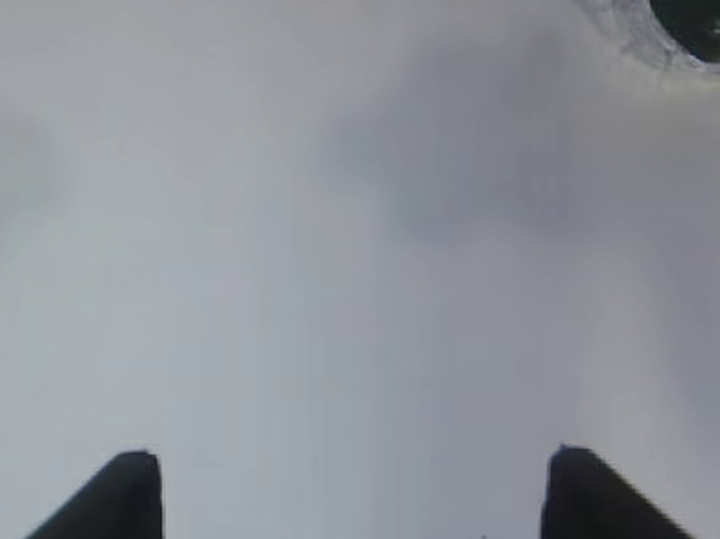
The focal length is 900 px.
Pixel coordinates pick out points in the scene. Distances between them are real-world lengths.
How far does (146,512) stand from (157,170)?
0.188 m

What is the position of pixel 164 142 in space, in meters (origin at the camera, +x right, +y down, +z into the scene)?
(-0.061, -0.040, 0.282)

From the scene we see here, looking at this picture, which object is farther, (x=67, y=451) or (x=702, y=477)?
(x=702, y=477)

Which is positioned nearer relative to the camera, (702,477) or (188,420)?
(188,420)

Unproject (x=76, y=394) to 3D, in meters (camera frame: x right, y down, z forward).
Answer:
(-0.086, 0.038, 0.274)

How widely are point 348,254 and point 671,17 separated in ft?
0.391

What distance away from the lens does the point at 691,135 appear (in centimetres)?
30.5

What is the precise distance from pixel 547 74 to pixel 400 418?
0.122 m

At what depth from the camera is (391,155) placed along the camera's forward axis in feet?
0.956

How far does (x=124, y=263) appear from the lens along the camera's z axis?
27.8 cm

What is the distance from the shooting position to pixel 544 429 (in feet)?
0.958

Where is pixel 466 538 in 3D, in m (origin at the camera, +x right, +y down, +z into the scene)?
(0.034, 0.085, 0.286)

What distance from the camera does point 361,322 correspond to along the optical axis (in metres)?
0.287

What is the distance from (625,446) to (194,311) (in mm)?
145

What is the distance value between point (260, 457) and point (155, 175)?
0.094 meters

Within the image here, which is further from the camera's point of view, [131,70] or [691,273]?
[691,273]

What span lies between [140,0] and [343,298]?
0.370 ft

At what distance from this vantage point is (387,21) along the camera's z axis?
294mm

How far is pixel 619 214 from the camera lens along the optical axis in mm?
300

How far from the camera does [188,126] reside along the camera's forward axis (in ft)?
0.929

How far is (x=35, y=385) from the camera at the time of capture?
27.3cm
